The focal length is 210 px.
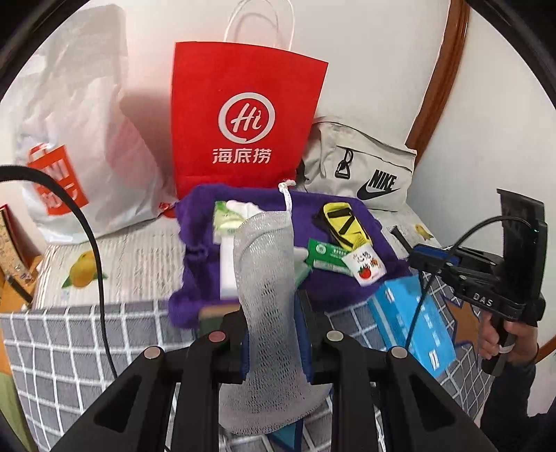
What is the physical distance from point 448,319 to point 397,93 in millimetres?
600

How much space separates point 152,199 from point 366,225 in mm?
380

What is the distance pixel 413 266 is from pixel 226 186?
301 millimetres

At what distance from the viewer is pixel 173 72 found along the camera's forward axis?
0.189 m

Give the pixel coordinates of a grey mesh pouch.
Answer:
[266,278]

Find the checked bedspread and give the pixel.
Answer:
[70, 341]

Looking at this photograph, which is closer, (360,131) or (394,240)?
(360,131)

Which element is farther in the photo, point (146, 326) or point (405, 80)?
point (405, 80)

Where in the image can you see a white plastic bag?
(70,132)

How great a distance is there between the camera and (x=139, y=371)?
0.052 m

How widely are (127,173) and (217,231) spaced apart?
15.1 cm

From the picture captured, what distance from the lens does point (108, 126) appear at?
0.153m

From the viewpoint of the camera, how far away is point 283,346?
111 millimetres

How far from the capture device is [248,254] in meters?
0.097

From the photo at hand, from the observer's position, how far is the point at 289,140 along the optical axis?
1.080 ft

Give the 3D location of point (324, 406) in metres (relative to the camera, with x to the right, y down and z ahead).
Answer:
(0.055, 0.185, 0.182)

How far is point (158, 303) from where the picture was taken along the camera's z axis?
21.2 cm

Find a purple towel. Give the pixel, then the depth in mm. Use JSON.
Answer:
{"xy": [198, 250], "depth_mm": 244}

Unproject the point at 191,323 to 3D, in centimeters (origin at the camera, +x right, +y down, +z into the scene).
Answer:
(-7.8, 7.8, 18.1)

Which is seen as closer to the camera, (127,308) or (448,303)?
(127,308)

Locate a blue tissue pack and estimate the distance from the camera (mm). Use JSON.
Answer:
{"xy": [430, 328], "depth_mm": 210}

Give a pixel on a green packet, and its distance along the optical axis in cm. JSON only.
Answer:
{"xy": [327, 256], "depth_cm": 33.0}

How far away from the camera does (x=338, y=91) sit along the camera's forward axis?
399 millimetres
